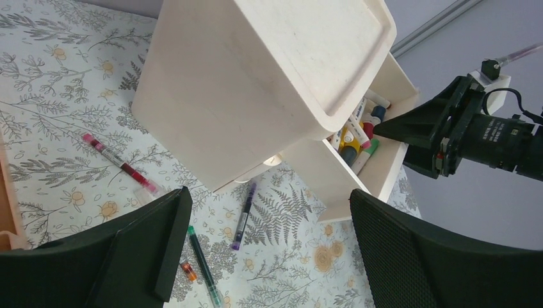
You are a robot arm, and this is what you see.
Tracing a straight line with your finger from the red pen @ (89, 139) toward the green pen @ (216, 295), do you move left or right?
right
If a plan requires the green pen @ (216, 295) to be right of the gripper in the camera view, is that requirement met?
no
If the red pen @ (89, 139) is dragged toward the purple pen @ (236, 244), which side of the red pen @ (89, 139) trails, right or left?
left
